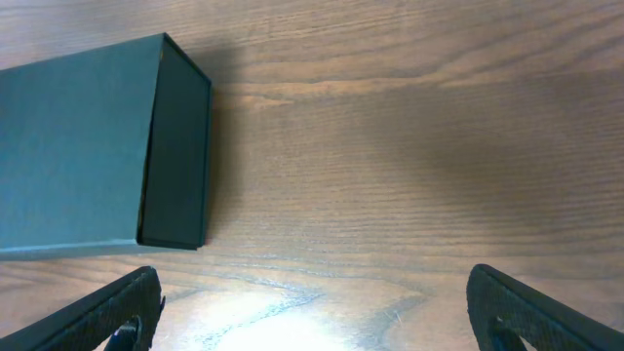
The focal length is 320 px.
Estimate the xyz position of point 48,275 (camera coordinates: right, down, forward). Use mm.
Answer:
(-276, 107, 332)

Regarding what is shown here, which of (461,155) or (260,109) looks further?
(260,109)

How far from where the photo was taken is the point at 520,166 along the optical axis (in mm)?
254

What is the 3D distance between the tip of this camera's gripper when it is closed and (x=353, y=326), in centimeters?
18.3

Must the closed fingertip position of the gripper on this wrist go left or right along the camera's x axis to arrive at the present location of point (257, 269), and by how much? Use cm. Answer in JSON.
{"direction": "left", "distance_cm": 4.5}

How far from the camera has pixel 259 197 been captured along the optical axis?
300 mm

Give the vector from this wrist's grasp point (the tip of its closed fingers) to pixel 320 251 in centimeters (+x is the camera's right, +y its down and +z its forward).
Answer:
(1.0, 3.2, 17.8)

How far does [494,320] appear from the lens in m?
0.079

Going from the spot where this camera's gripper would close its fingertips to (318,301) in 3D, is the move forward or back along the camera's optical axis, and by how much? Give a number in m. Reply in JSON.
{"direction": "forward", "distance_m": 0.168}

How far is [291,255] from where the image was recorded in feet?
0.911

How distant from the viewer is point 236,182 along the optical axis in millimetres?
309

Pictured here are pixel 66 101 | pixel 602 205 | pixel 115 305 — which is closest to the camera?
pixel 115 305

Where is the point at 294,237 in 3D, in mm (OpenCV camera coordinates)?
(-13, 56, 282)

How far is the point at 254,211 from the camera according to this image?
0.974ft

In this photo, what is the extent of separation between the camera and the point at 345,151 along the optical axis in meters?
0.292

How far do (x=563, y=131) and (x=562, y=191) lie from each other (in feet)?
0.166

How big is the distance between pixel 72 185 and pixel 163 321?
143 mm

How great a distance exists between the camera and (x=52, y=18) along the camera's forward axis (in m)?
0.446

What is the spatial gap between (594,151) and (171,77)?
350mm

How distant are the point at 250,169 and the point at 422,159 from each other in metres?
0.160

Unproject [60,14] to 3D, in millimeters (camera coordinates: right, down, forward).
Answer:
(-351, -226, 444)

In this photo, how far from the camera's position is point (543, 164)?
0.823 feet

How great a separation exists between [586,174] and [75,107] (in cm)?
41.8

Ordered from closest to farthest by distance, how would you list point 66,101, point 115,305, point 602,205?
point 115,305 → point 602,205 → point 66,101

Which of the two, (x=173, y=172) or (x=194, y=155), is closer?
(x=173, y=172)

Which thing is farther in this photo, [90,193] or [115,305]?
[90,193]

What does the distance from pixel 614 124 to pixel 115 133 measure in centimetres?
39.3
